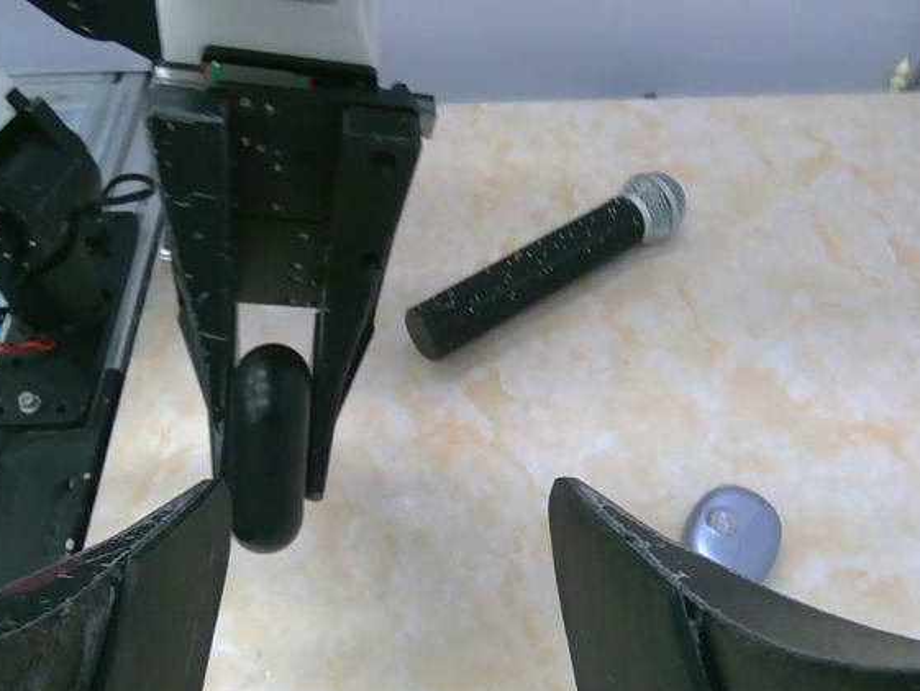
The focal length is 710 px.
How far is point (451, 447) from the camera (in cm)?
44.3
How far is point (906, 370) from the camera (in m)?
0.472
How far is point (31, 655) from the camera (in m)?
0.068
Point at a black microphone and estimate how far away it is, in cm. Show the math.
Location: (627, 222)
Edge pixels: (533, 241), (562, 289)
Apparent size = √((562 - 533)² + (289 - 241)²) = 56 px
True size ≈ 3.8 cm
Depth = focal length · true size / apparent size = 710 · 3.8 / 56 = 48.2 cm
